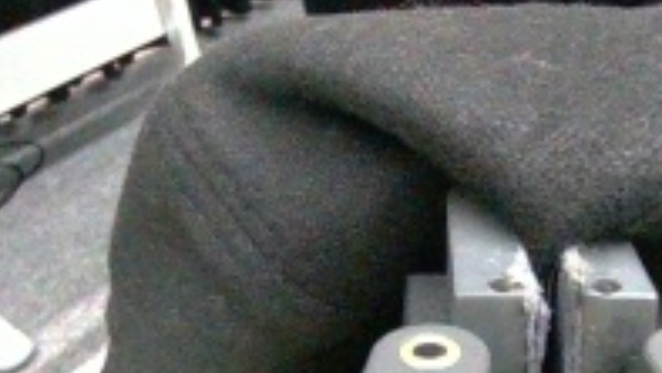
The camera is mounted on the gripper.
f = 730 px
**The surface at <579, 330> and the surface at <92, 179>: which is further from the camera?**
the surface at <92, 179>

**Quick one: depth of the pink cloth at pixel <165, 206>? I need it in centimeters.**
I can't tell, because I don't see any pink cloth.

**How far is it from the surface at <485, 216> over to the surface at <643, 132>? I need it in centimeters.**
about 2.2 centimeters

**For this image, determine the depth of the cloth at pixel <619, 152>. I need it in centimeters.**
about 8.1 centimeters

